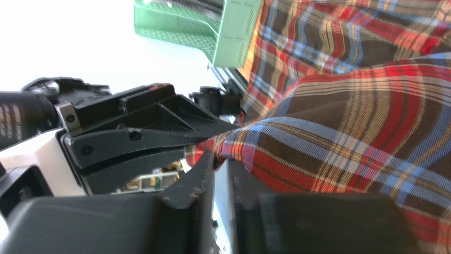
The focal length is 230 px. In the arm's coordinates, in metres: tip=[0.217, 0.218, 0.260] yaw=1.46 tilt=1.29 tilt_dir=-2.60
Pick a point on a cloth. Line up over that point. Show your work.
Cloth: pixel (345, 131)
Where the gripper would land: (418, 139)
Gap right in the picture ≈ 0.034 m, after correcting for the viewing angle (in raw pixels, the point is left of the landing spot)
Gap up in the picture ≈ 0.014 m
Picture right, in the arm's axes = (cos(yaw), sin(yaw)) = (cos(1.46), sin(1.46)) = (0.111, 0.994)
Picture up, in the arm's axes = (-sin(yaw), cos(yaw)) = (-0.994, 0.111)
Move = gap right × picture right + gap up × picture up = 0.034 × (0.111, 0.994) + 0.014 × (-0.994, 0.111) = (-0.010, 0.035) m
Goal = tip + move = (0.217, 0.218) + (-0.010, 0.035) = (0.207, 0.253) m
Length of the move = √((-0.010)² + 0.035²) = 0.036 m
Lined up before the move (within 0.02 m)? 0.036 ≥ 0.02, so no
